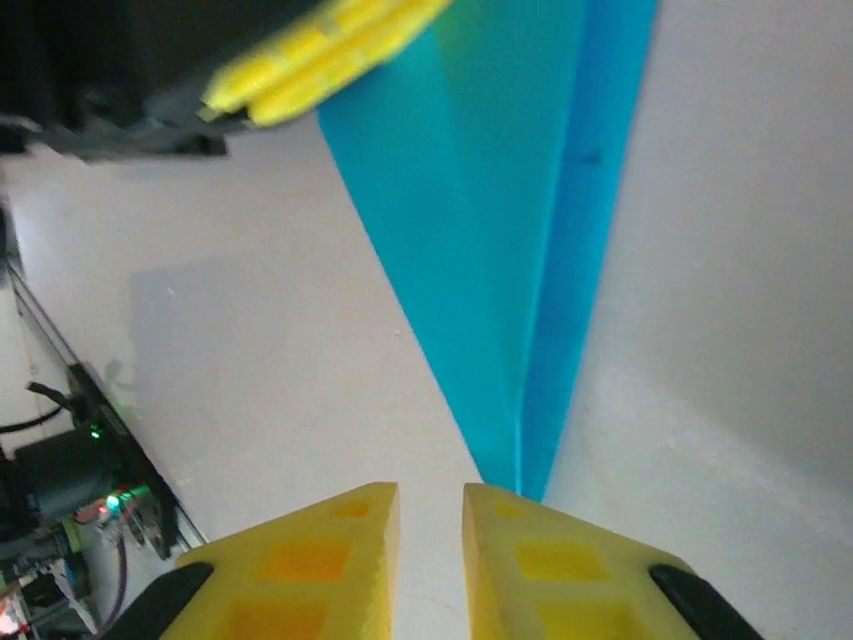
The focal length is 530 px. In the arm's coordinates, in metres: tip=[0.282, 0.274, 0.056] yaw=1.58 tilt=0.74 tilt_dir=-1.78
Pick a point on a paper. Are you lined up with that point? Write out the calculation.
Paper: at (493, 200)
Spot straight below the gripper: (555, 417)
Offset right in the picture ≈ -0.021 m
Offset up in the picture ≈ 0.049 m
Picture right, in the arm's axes = (cos(yaw), sin(yaw)) = (cos(1.58), sin(1.58)) = (-0.009, 1.000)
Picture up, in the arm's axes = (-sin(yaw), cos(yaw)) = (-1.000, -0.009)
Move = offset right · picture right + offset up · picture up = -0.021 · (-0.009, 1.000) + 0.049 · (-1.000, -0.009) = (-0.049, -0.021) m
Goal = tip + move = (0.282, 0.274) + (-0.049, -0.021) = (0.233, 0.253) m
Length of the move = √((-0.049)² + (-0.021)²) = 0.053 m
Lined up (within 0.02 m)? 0.053 ≥ 0.02, so no
